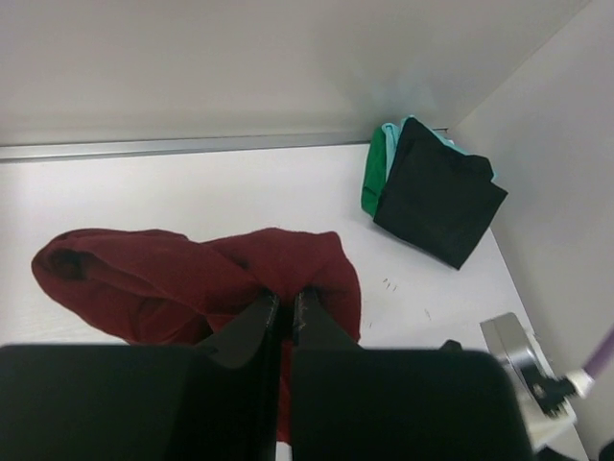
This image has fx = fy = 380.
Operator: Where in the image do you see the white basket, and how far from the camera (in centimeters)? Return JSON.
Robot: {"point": null, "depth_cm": null}
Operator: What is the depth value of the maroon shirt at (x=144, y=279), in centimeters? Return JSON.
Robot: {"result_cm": 13.0}
